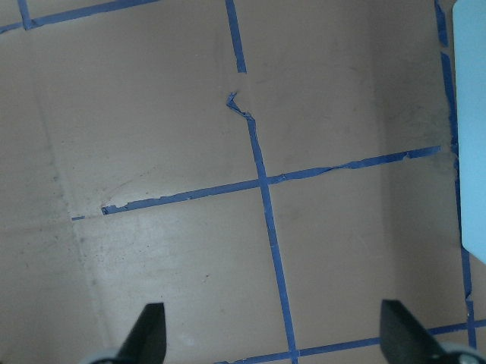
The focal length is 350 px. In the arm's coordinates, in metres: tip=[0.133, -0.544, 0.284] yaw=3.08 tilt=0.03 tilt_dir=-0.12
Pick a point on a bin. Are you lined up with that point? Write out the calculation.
Bin: at (471, 129)
Going straight down, the gripper lands at: (262, 207)
Error right in the picture: about 0.239 m
Error up in the picture: about 0.094 m
Picture right, in the arm's axes = (cos(yaw), sin(yaw)) = (cos(3.08), sin(3.08)) = (-0.998, 0.062)
Picture up, in the arm's axes = (-sin(yaw), cos(yaw)) = (-0.062, -0.998)
Move = error right * picture right + error up * picture up = 0.239 * (-0.998, 0.062) + 0.094 * (-0.062, -0.998) = (-0.244, -0.079) m
Target = tip + move = (0.133, -0.544) + (-0.244, -0.079) = (-0.111, -0.623) m
Distance to move = sqrt((-0.244)^2 + (-0.079)^2) = 0.256 m
Lined up (within 0.02 m)? 0.256 >= 0.02, so no
